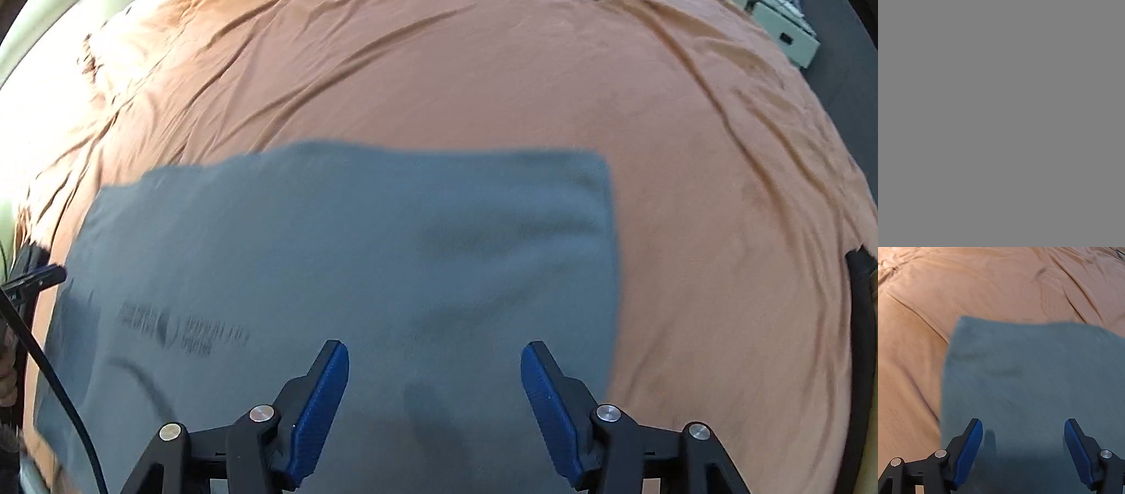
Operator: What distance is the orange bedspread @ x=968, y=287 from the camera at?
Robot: About 9.7 in.
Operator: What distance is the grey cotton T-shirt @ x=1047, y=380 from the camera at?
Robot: About 6.4 in.
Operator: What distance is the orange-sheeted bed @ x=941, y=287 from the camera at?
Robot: About 9.7 in.
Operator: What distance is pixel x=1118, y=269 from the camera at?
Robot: About 13.5 in.
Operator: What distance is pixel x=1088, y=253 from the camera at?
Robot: About 14.1 in.
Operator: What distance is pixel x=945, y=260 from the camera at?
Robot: About 11.6 in.
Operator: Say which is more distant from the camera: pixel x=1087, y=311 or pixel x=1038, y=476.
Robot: Pixel x=1087, y=311.
